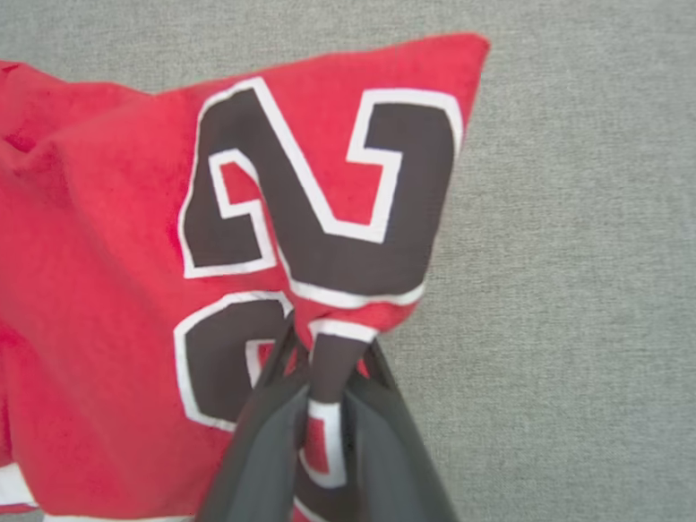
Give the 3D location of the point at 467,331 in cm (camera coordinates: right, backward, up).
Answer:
(4.7, -18.1, -2.9)

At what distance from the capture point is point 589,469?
175 mm

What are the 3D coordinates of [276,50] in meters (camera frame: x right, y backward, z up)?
(-0.033, -0.201, 0.095)

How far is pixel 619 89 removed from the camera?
7.84 inches

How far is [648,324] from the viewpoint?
0.184 meters

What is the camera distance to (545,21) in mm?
205

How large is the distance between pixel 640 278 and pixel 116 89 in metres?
0.233

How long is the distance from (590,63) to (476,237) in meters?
0.094

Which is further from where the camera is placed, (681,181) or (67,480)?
(681,181)

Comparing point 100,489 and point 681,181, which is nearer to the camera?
point 100,489

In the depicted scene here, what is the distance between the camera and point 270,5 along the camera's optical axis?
0.205 meters

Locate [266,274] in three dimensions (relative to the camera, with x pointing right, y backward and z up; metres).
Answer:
(-0.022, -0.117, -0.004)

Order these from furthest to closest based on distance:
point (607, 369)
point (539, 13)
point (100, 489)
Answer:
point (539, 13)
point (607, 369)
point (100, 489)

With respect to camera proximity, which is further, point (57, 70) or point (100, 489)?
point (57, 70)

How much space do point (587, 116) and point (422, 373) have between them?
0.129 meters

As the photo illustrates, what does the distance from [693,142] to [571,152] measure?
0.052 m

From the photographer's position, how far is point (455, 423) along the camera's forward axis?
177mm

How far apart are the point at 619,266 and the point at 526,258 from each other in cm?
3.7

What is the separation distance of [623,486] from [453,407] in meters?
0.071

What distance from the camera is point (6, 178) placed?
0.564 ft

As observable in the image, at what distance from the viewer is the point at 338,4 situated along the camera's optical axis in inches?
8.09

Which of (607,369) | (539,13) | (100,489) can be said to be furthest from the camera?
(539,13)

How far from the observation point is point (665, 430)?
178 mm
